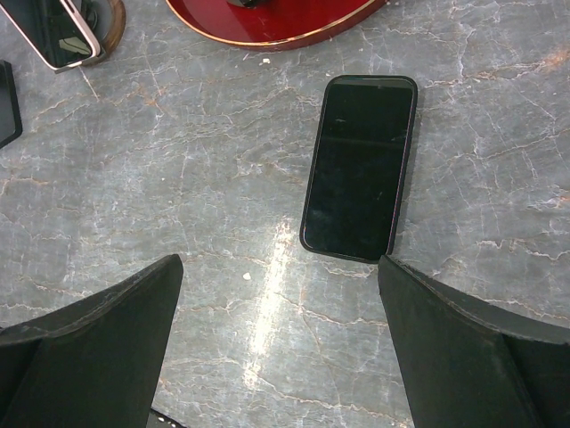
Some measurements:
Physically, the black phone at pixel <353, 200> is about 14.9 cm in length.
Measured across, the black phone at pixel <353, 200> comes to 7.4 cm.
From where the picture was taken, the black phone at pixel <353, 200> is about 27.7 cm away.
